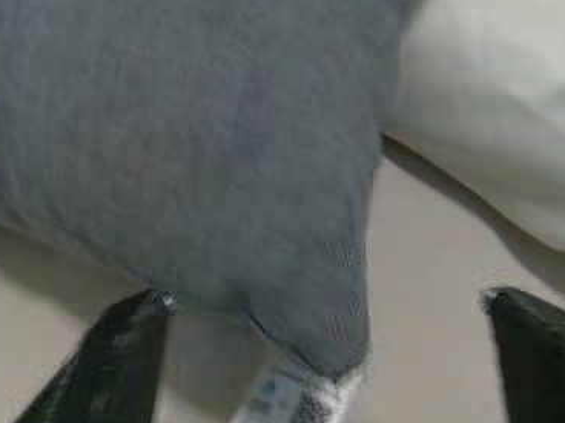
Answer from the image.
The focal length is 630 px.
Question: Calculate the distance from the spot at pixel (2, 52) to the spot at pixel (158, 167). (Unit: centimetres)
Answer: I'd say 6.2 cm.

Question: Depth of the spot at pixel (295, 86) from the viewer in centimetres?
Answer: 14.9 cm or so.

Question: Quick one: depth of the spot at pixel (562, 78) in centimetres?
Answer: About 21.2 cm.

Question: What's the distance from my viewpoint to the spot at pixel (2, 52) in centimetres?
Answer: The camera is 16.8 cm from the spot at pixel (2, 52).

Question: Estimate depth: the spot at pixel (158, 167). (Unit: centimetres)
Answer: 14.3 cm.

